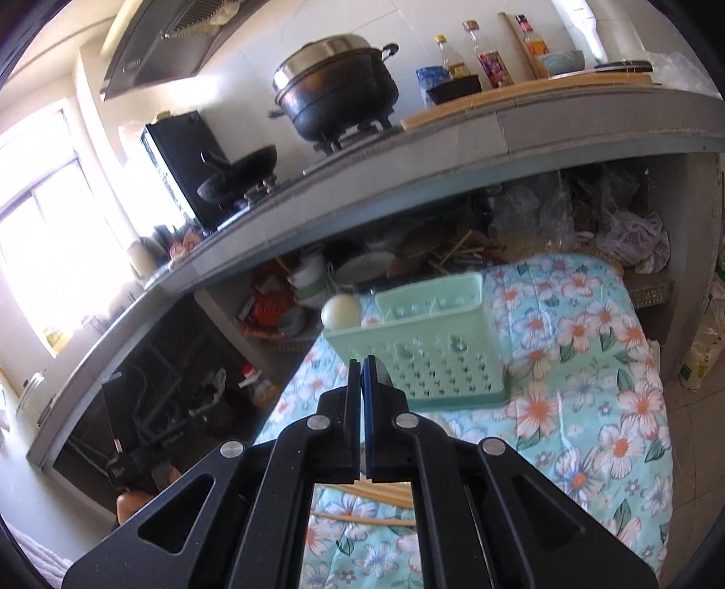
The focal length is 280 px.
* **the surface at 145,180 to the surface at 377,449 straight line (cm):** 197.9
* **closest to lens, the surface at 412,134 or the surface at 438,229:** surface at 412,134
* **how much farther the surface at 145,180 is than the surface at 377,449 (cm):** 119.1
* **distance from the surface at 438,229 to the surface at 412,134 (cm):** 43.3
